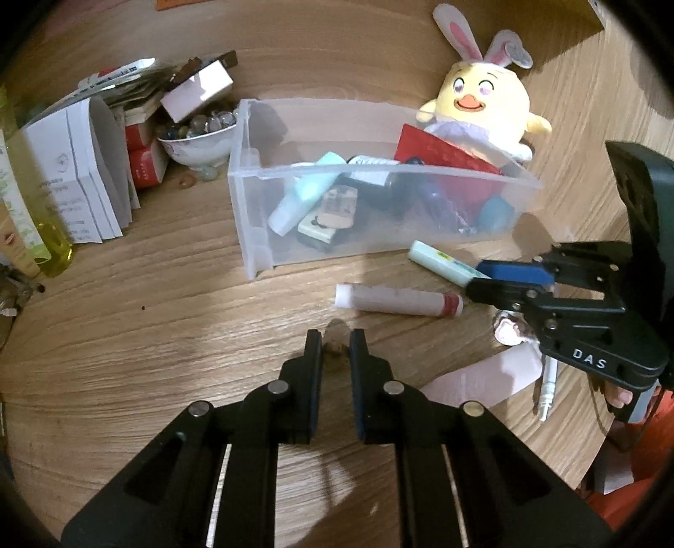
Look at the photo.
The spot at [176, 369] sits 4.7 in from the camera.
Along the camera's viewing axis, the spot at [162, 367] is 4.6 in out.
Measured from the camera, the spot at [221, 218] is 7.9 in away.
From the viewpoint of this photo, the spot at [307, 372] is 3.4 in away.
